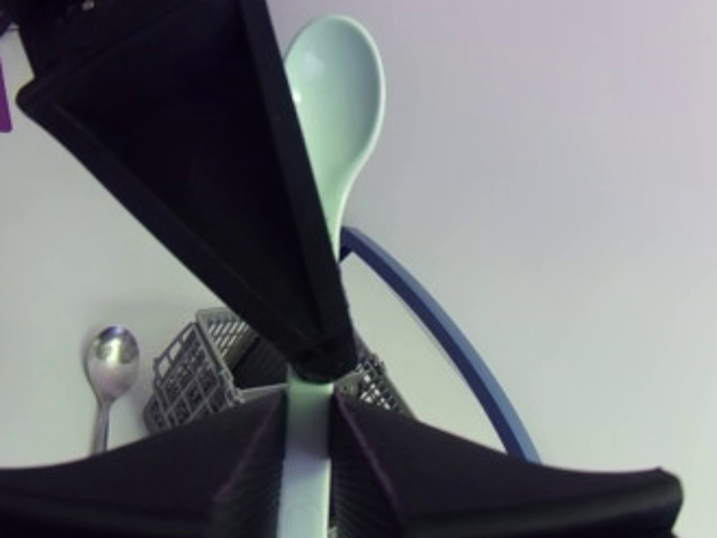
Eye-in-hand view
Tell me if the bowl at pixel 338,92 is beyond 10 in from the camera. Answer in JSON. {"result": false}
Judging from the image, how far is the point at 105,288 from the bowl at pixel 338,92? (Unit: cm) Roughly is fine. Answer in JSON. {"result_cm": 39}
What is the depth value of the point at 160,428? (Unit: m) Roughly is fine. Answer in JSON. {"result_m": 0.33}
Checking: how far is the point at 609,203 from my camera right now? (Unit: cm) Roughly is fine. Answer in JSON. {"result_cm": 62}
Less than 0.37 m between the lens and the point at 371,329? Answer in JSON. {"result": false}
